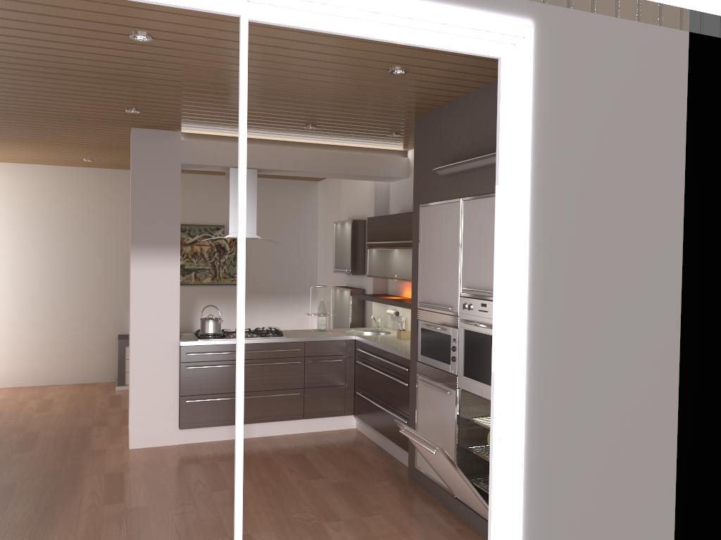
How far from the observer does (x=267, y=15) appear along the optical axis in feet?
7.12

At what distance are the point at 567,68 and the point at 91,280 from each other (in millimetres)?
6802

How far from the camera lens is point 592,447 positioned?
2.68m

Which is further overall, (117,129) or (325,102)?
(117,129)

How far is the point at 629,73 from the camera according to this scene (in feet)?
8.82

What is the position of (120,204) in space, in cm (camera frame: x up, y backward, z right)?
(83, -792, -304)

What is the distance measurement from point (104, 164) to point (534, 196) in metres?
6.32

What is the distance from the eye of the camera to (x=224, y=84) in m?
3.82

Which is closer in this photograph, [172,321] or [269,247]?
[172,321]

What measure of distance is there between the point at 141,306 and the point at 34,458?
145cm

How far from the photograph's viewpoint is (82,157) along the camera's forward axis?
6953 mm

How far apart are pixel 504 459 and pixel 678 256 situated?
3.99 feet

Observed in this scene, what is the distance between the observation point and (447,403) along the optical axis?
4.17m

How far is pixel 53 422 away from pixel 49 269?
7.65 feet

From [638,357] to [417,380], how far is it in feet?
6.49

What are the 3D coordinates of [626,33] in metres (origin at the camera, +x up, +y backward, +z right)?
(1.02, -2.68, 1.14)

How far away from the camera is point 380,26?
2.33m

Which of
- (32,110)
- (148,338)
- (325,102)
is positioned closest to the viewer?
(325,102)

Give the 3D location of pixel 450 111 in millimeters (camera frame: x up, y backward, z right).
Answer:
(1052, -4139, 595)

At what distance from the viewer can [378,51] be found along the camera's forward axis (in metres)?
3.15

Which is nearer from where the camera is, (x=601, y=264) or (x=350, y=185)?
(x=601, y=264)

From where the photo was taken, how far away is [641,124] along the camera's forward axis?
2.72 m

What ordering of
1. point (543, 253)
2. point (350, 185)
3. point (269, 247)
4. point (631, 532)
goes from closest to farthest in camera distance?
point (543, 253)
point (631, 532)
point (350, 185)
point (269, 247)
